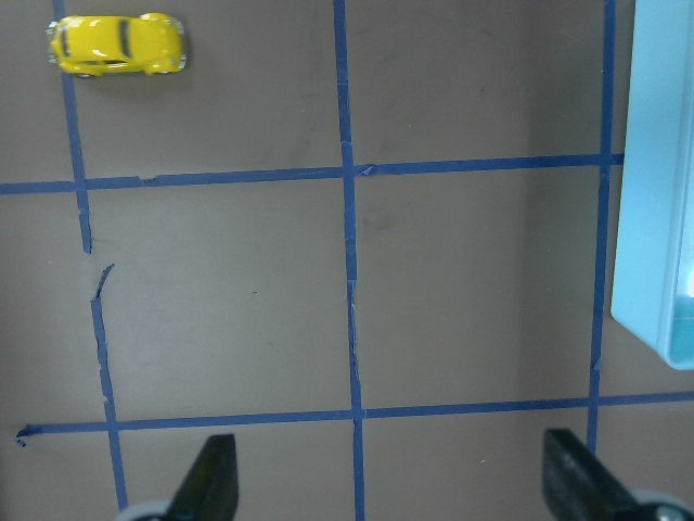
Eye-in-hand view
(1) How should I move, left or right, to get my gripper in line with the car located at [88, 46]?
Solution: left
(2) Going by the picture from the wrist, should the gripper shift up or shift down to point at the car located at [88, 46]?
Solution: up
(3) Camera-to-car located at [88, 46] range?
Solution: approx. 16.2 inches
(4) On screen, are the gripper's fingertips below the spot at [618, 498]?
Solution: no
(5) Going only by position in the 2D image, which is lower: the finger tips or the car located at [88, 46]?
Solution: the finger tips
